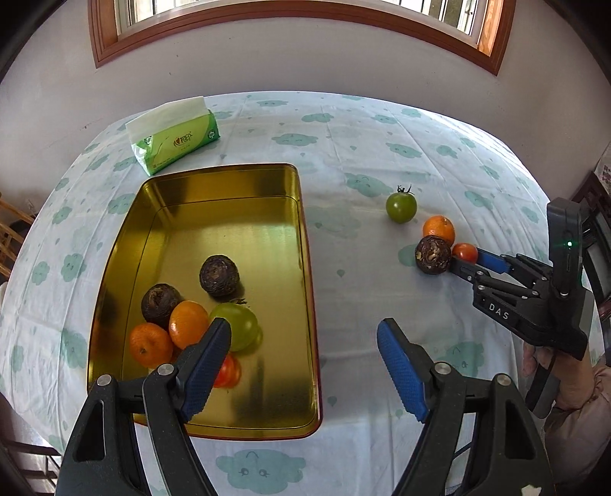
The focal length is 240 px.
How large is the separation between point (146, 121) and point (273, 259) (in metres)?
0.28

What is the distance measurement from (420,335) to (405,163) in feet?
0.88

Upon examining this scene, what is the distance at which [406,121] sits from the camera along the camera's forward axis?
432mm

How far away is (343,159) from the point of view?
0.32 metres

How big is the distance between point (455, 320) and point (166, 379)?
0.24 m

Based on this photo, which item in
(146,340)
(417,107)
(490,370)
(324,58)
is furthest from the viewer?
(417,107)

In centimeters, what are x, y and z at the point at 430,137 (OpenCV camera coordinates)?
(27.5, -26.4, 40.5)

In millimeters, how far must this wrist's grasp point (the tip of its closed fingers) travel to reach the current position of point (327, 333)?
67

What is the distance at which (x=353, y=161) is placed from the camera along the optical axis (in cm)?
31.7

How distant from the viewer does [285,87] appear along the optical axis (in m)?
0.63

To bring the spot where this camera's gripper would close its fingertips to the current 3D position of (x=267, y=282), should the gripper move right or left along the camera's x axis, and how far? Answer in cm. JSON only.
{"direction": "left", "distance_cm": 3.2}

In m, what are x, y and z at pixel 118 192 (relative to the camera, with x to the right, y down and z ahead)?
(-0.289, -0.104, 0.272)

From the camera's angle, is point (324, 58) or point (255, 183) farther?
point (324, 58)

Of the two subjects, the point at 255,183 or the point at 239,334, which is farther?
the point at 255,183

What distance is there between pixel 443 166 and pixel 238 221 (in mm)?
356

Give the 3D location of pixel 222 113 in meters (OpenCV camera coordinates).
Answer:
(-0.170, -0.302, 0.399)

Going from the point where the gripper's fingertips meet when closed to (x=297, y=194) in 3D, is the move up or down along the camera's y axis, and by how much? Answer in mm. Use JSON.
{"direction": "up", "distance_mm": 94}

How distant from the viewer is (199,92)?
0.61 meters

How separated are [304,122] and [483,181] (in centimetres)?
36.1

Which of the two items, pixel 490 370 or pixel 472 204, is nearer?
pixel 490 370

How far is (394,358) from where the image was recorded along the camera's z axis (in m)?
0.09

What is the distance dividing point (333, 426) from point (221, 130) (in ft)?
1.48

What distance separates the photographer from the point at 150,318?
0.16 m

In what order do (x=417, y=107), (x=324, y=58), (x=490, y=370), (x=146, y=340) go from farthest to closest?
(x=417, y=107) > (x=324, y=58) > (x=490, y=370) > (x=146, y=340)

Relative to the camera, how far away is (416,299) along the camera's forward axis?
0.21 metres

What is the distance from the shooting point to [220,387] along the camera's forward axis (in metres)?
0.15

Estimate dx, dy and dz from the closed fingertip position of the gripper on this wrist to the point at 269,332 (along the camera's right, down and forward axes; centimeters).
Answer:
(-2.8, 2.5, 5.6)
